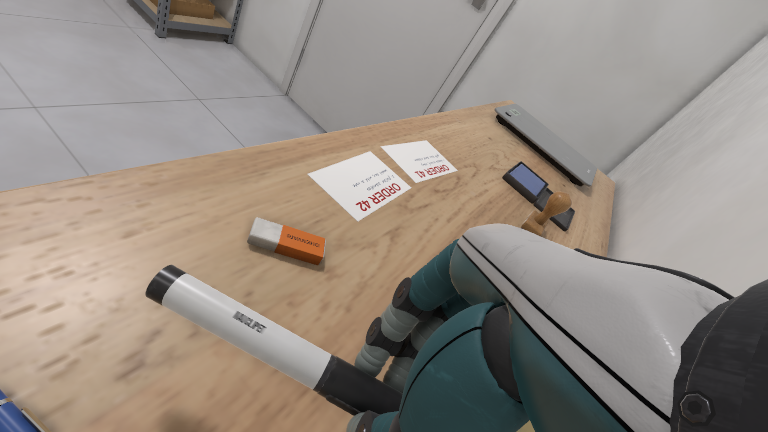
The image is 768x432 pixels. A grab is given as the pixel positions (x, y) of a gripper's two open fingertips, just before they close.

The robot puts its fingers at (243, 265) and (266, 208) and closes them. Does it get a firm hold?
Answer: Yes

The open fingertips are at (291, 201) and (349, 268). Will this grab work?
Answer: No

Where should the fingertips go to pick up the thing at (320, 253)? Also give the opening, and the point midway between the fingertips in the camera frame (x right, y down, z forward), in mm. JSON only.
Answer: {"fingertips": [[260, 211], [322, 284]], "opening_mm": 85, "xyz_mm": [-78, 26, 300]}

